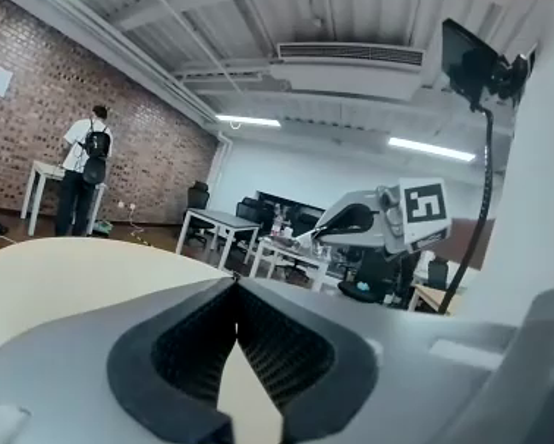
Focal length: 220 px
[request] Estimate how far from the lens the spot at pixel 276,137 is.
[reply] 10.7 ft.
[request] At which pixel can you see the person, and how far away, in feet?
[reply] 87,170, 4.2 ft
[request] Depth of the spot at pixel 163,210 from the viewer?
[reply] 10.1 ft.
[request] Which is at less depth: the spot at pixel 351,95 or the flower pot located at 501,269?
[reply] No flower pot visible.
